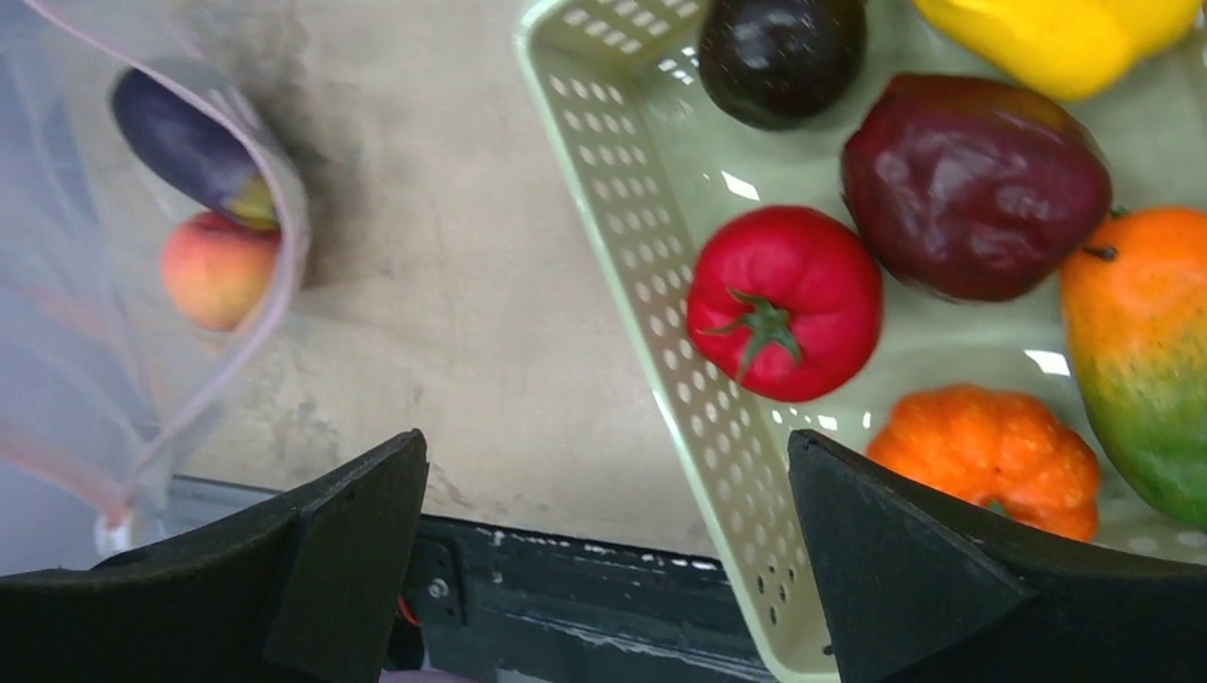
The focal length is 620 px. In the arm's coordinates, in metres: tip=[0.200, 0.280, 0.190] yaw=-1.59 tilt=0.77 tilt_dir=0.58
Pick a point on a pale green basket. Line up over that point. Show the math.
Pale green basket: at (668, 170)
Spot straight below the gripper: (744, 366)
Error right in the picture ~ -0.058 m
Error up in the picture ~ 0.081 m
Picture right, in the arm's axes = (cos(yaw), sin(yaw)) = (cos(-1.59), sin(-1.59)) = (-0.019, -1.000)
Picture up, in the arm's axes = (-sin(yaw), cos(yaw)) = (1.000, -0.019)
Move = error right * picture right + error up * picture up = -0.058 * (-0.019, -1.000) + 0.081 * (1.000, -0.019) = (0.082, 0.056) m
New position = tip + move = (0.200, 0.280) + (0.082, 0.056) = (0.282, 0.336) m
Length of the move = sqrt(0.082**2 + 0.056**2) = 0.099 m
Already lined up (within 0.02 m)? 0.099 >= 0.02, so no
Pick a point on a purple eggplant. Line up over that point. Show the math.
Purple eggplant: at (182, 143)
Spot straight below the gripper: (744, 366)
Error right in the picture ~ -0.332 m
Error up in the picture ~ 0.102 m
Picture right, in the arm's axes = (cos(yaw), sin(yaw)) = (cos(-1.59), sin(-1.59)) = (-0.019, -1.000)
Picture up, in the arm's axes = (-sin(yaw), cos(yaw)) = (1.000, -0.019)
Move = error right * picture right + error up * picture up = -0.332 * (-0.019, -1.000) + 0.102 * (1.000, -0.019) = (0.108, 0.330) m
New position = tip + move = (0.200, 0.280) + (0.108, 0.330) = (0.308, 0.610) m
Length of the move = sqrt(0.108**2 + 0.330**2) = 0.347 m
Already lined up (within 0.02 m)? 0.347 >= 0.02, so no
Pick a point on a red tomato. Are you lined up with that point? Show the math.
Red tomato: at (786, 295)
Spot straight below the gripper: (744, 366)
Error right in the picture ~ 0.016 m
Error up in the picture ~ 0.029 m
Picture right, in the arm's axes = (cos(yaw), sin(yaw)) = (cos(-1.59), sin(-1.59)) = (-0.019, -1.000)
Picture up, in the arm's axes = (-sin(yaw), cos(yaw)) = (1.000, -0.019)
Move = error right * picture right + error up * picture up = 0.016 * (-0.019, -1.000) + 0.029 * (1.000, -0.019) = (0.029, -0.017) m
New position = tip + move = (0.200, 0.280) + (0.029, -0.017) = (0.229, 0.263) m
Length of the move = sqrt(0.029**2 + (-0.017)**2) = 0.034 m
Lined up (within 0.02 m)? 0.034 >= 0.02, so no
